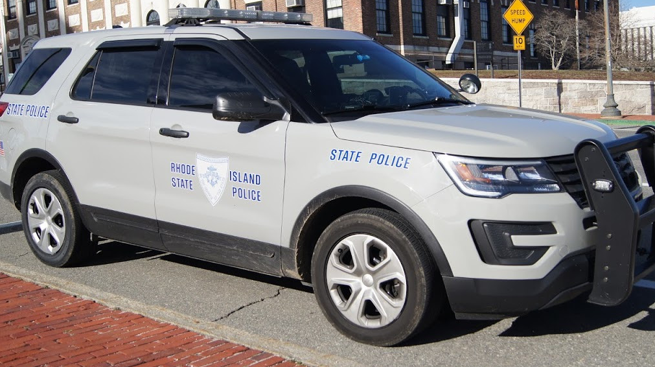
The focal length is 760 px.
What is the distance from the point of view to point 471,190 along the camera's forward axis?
12.8 feet

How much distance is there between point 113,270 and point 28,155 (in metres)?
1.24

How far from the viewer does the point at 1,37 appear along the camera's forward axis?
55.4 metres

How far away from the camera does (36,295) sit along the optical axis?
17.8 ft

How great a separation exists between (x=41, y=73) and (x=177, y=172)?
2.17 metres

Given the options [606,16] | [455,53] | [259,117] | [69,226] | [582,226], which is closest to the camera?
[582,226]

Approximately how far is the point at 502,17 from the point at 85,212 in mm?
39634

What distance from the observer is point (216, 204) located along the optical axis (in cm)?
509

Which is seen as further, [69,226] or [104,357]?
[69,226]

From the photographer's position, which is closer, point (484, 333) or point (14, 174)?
point (484, 333)

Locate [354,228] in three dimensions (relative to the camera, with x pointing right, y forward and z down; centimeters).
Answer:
(15, 426, 25)

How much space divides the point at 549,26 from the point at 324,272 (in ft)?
138

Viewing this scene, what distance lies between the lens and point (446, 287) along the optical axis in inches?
157

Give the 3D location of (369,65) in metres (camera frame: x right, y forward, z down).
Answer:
(0.30, 5.47, -0.85)

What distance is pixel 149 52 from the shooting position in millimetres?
5747

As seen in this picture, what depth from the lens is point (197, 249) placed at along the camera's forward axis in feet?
17.3

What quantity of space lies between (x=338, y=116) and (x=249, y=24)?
1547mm

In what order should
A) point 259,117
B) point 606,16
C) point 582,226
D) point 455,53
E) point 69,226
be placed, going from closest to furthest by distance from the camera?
point 582,226 < point 259,117 < point 69,226 < point 606,16 < point 455,53

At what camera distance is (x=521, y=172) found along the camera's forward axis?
3900 mm

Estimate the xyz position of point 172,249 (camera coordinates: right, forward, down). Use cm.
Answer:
(-111, 549, 47)

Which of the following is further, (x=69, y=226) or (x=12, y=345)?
(x=69, y=226)

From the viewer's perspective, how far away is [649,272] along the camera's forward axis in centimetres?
424

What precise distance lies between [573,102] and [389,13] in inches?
476
